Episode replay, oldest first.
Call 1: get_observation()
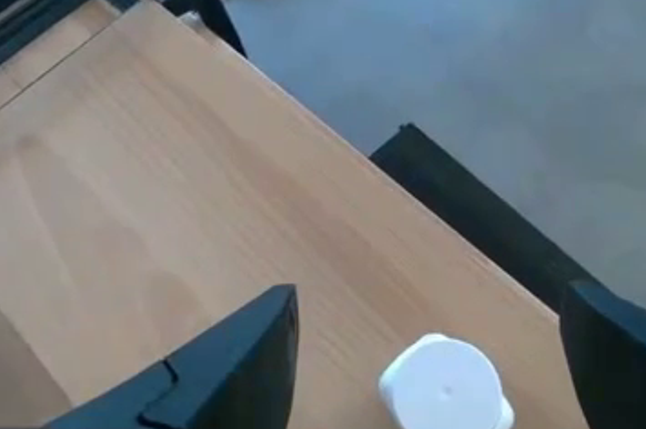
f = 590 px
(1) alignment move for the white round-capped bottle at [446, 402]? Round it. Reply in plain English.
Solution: I'd say 0 inches right and 3 inches down.
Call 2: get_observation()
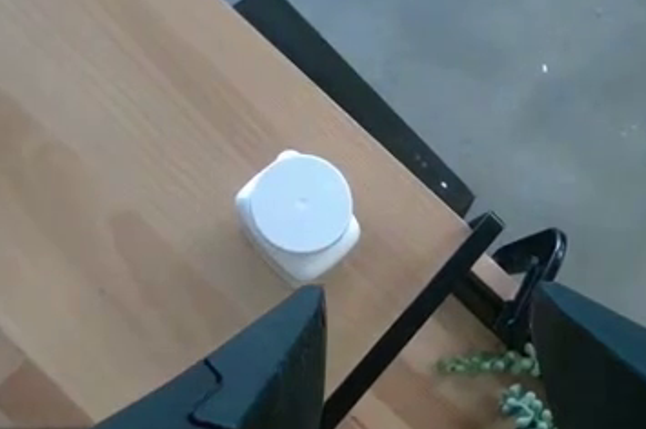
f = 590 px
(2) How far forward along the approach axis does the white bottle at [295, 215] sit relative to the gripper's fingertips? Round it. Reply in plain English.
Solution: Around 4 inches to go.
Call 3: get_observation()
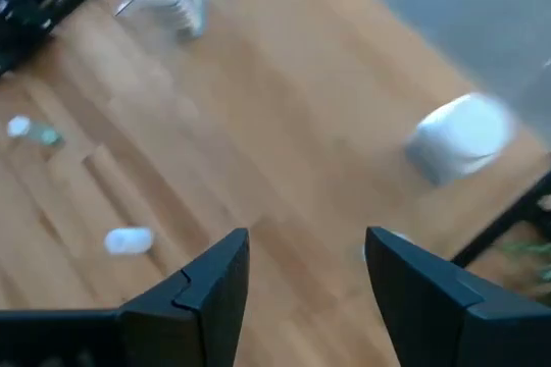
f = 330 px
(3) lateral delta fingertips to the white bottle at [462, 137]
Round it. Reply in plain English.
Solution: 4 inches right.
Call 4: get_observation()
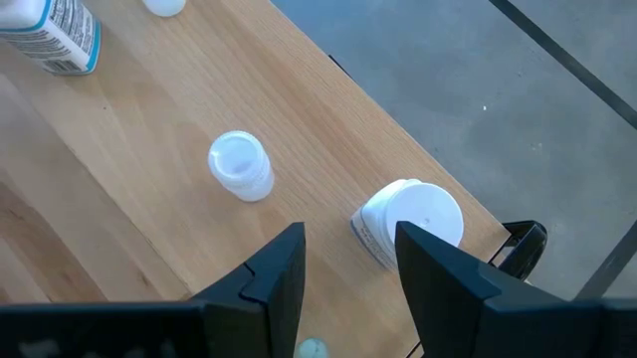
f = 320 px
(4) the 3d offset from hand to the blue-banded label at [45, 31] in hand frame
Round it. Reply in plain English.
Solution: 7 inches left, 3 inches up and 5 inches forward, relative to the hand.
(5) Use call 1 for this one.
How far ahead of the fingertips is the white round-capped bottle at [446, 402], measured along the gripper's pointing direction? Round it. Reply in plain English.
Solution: 3 inches ahead.
